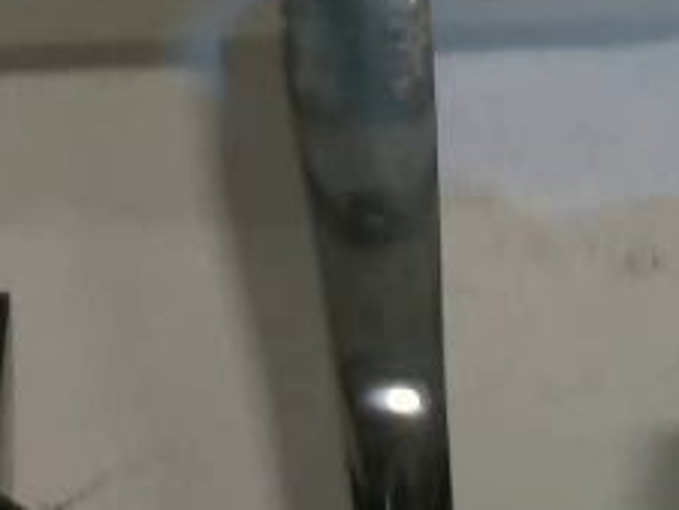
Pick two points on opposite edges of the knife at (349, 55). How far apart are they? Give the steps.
Actual size ≈ 1.7 cm
Edges: (289, 60), (430, 49)
Size in the image = sqrt((430 - 289)^2 + (60 - 49)^2) = 141 px
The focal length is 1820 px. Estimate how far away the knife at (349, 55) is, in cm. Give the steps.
Distance = focal length * actual size / size in the image = 1820 * 1.7 / 141 = 21.9 cm
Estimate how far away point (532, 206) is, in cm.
22.5
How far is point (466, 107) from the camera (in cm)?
23.0
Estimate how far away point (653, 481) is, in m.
0.214
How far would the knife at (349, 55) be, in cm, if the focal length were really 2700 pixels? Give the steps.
Distance = focal length * actual size / size in the image = 2700 * 1.7 / 141 = 32.6 cm
